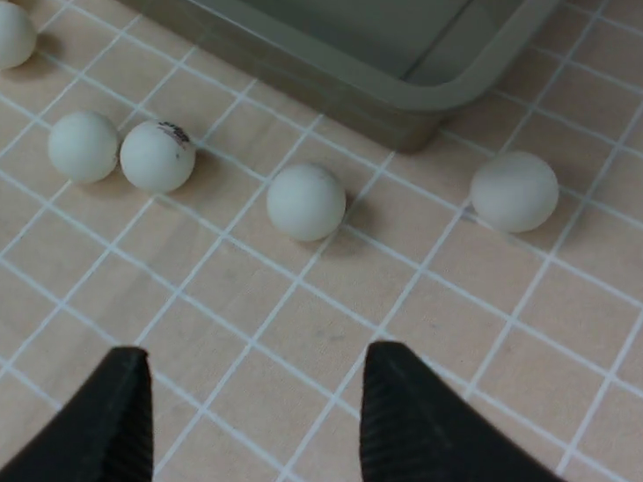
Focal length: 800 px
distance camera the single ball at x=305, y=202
approximately 39.1 centimetres
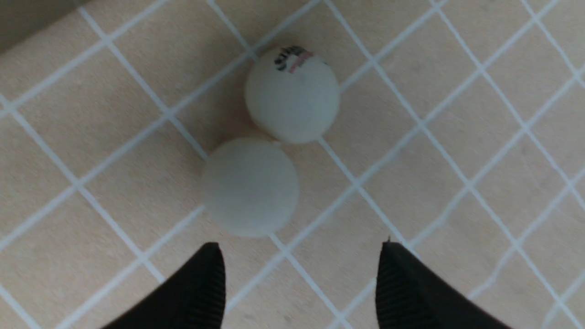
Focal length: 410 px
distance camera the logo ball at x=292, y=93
approximately 15.9 centimetres
